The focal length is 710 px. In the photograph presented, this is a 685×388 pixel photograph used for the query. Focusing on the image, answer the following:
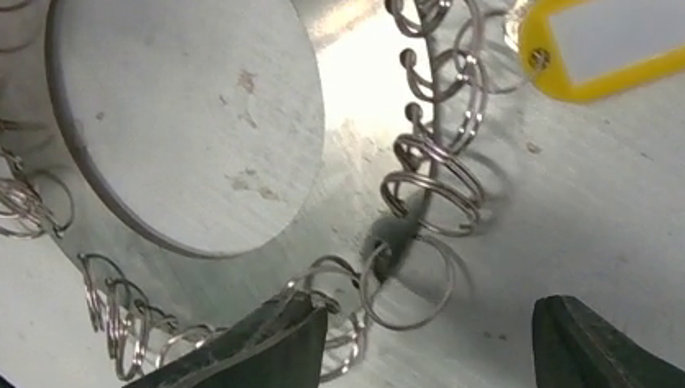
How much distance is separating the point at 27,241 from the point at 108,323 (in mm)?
37

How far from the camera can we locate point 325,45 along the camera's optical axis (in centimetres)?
16.3

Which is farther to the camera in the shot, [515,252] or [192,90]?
[192,90]

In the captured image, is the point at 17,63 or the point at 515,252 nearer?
the point at 515,252

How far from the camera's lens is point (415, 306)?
0.562 feet

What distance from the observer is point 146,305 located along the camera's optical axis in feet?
0.718

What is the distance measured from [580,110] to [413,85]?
37mm

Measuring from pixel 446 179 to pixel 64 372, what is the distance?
16.1 centimetres

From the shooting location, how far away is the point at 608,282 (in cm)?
14.5

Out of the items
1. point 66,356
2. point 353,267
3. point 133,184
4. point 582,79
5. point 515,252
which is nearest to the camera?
point 582,79

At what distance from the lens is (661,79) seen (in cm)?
12.9

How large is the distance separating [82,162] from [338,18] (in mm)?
96

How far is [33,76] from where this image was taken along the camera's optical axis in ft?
0.701

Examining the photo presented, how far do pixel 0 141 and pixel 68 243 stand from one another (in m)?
0.036

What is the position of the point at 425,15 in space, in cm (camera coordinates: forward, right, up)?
(14.9, 1.8, 3.7)

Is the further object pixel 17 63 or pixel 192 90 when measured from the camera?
pixel 17 63

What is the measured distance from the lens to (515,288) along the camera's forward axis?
156mm

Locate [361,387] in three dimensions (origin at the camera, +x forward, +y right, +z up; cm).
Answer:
(18.7, 0.5, -5.1)

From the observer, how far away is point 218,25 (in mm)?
177

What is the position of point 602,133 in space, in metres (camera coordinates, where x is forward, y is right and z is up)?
(0.137, 0.052, 0.012)

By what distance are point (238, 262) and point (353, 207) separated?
4.1 centimetres

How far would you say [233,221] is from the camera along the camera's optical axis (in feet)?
0.632

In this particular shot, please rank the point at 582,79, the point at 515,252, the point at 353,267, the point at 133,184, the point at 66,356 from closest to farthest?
the point at 582,79 → the point at 515,252 → the point at 353,267 → the point at 133,184 → the point at 66,356
